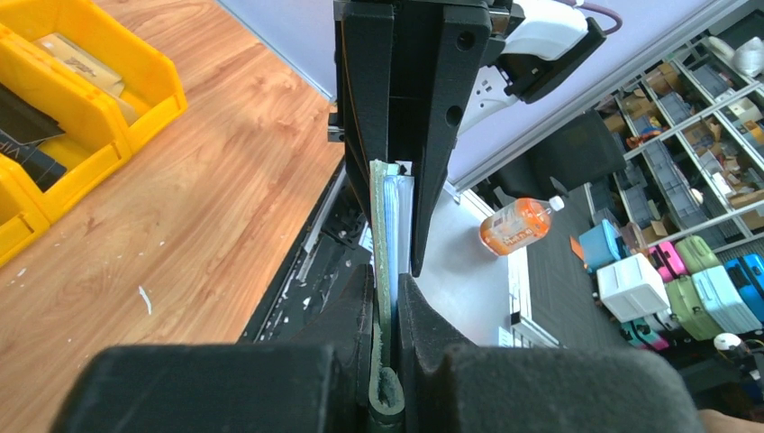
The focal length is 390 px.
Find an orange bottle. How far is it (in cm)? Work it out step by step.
Location: (518, 225)
Edges: (482, 242), (562, 202)
Size in the image = √((562 - 482)² + (242 - 202)²) = 89 px
Actual size ≈ 20.6 cm
Distance = focal length × actual size / size in the image = 390 × 20.6 / 89 = 90.3 cm
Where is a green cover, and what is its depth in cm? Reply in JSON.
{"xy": [698, 324], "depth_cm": 344.3}
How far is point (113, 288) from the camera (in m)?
0.406
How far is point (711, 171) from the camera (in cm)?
422.8
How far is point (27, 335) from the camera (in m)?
0.346
